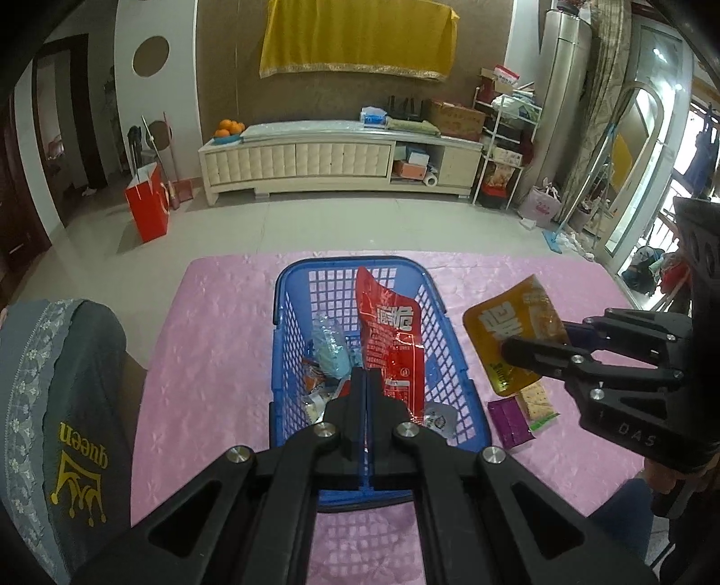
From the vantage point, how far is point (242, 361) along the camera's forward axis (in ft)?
1.149

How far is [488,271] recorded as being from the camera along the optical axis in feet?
1.745

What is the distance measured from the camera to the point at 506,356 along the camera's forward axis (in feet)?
0.455

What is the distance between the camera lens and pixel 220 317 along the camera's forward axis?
396 millimetres

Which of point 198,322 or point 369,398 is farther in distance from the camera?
point 198,322

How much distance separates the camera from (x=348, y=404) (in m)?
0.088

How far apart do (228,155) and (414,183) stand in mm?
1106

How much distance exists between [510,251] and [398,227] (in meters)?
0.644

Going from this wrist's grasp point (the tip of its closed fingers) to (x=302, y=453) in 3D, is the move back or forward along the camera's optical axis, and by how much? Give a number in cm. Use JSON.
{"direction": "back", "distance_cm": 6.4}

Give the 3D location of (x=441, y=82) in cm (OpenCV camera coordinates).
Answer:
(50.0, -142.8, 132.4)

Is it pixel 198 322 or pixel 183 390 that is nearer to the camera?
pixel 183 390

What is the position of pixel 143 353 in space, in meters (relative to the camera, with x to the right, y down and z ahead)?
(-0.811, 0.192, 0.760)

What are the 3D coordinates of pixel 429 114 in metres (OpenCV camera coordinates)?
(0.409, -1.189, 1.419)

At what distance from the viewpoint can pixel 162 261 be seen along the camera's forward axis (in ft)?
3.534

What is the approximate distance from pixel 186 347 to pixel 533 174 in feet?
6.692

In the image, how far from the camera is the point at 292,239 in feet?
4.058

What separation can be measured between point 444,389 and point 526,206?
1.840 meters

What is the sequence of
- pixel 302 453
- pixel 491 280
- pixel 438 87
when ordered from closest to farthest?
pixel 302 453 → pixel 491 280 → pixel 438 87

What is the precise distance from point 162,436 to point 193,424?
0.054 metres

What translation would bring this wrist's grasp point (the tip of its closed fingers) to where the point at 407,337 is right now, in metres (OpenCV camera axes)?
(0.023, -0.016, 0.013)

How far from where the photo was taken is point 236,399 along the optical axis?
312 mm

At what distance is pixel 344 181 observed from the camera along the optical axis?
1.486 meters

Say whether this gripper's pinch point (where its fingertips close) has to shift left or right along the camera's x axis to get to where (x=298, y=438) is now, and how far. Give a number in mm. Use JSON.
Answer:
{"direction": "left", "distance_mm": 19}

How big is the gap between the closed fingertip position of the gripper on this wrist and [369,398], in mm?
38

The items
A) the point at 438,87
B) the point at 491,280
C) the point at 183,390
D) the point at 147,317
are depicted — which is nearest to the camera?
the point at 183,390

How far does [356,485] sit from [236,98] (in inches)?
76.36

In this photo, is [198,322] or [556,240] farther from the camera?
[556,240]
